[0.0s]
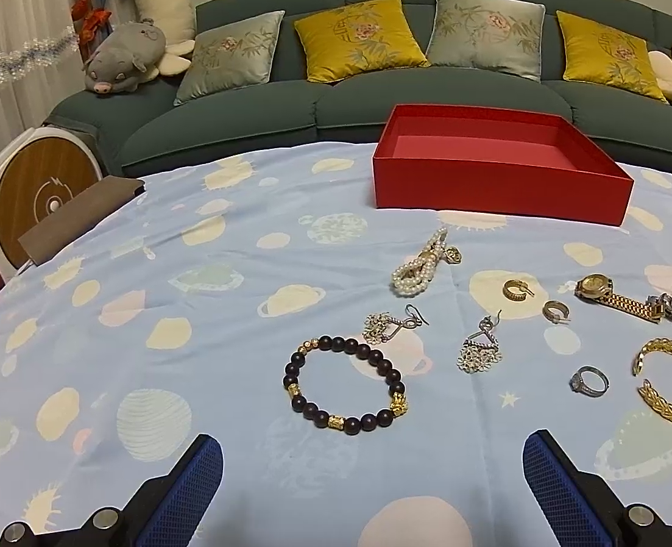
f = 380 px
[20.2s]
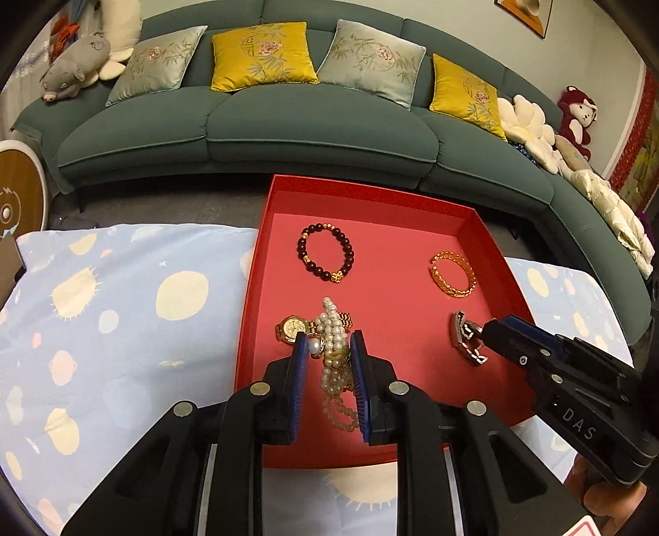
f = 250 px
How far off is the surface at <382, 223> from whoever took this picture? I'd estimate 287 mm.
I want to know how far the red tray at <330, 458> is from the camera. Approximately 135 mm.
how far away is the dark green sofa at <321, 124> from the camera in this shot 609 mm from the camera.
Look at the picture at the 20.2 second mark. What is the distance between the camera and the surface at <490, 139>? Somewhere near 788 mm.
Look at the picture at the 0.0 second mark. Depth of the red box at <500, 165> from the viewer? I'd estimate 285 mm.
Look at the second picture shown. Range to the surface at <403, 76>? I'd say 786 mm.
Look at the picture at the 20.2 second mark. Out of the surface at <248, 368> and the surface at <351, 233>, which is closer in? The surface at <248, 368> is nearer.
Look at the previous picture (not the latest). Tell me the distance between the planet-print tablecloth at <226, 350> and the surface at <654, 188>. My estimate is 520 mm.
